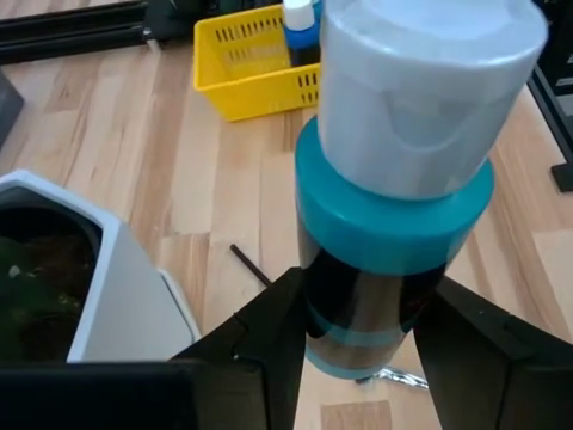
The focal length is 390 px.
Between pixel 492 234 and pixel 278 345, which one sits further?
pixel 492 234

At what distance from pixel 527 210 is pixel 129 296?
11.70 inches

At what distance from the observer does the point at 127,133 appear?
17.31 inches

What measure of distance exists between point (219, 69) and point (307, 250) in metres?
0.40

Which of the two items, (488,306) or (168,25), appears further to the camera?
(168,25)

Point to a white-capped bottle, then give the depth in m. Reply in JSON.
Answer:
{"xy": [402, 155], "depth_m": 0.048}

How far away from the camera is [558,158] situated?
319 millimetres

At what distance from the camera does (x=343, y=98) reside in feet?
0.16

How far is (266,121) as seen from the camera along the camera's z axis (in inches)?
16.16

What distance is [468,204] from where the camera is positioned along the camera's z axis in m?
0.06

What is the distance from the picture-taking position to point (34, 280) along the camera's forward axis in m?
0.18

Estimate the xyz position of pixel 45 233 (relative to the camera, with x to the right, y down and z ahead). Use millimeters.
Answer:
(-131, 10, 225)

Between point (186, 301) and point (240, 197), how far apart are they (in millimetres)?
104

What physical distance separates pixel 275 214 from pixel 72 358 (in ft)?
0.68

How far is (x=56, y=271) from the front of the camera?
0.21 metres

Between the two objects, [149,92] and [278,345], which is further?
[149,92]

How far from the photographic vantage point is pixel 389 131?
1.83 inches

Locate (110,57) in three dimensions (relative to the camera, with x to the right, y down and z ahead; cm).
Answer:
(-22.5, -20.2, 52.2)
